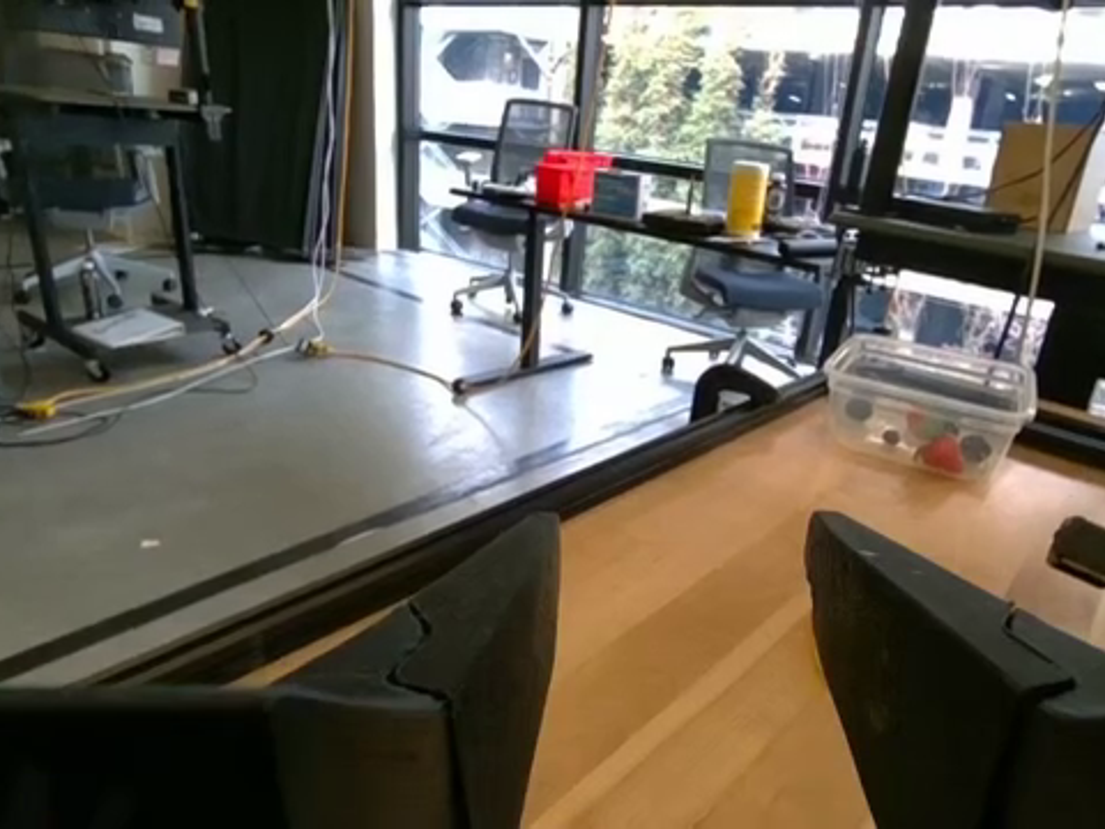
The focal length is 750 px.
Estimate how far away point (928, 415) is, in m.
0.596
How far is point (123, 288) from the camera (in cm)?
352.3
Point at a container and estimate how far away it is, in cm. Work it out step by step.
Position in the image: (931, 404)
Opposite edges: (830, 387), (1017, 427)
Size in the image = √((1017 - 830)² + (427 - 387)²) = 191 px
Actual size ≈ 14.4 cm
Depth = focal length × actual size / size in the image = 750 × 14.4 / 191 = 56.5 cm
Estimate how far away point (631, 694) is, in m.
0.349
